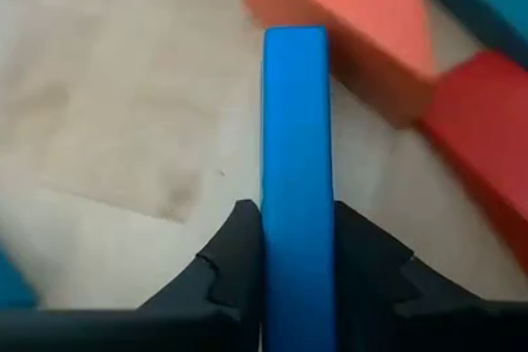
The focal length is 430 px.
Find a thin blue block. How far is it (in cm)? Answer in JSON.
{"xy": [301, 343], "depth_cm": 8.0}
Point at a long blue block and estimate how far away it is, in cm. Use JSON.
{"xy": [527, 3], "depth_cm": 10.6}
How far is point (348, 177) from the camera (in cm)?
11.3
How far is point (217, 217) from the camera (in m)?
0.114
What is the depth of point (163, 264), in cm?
11.2
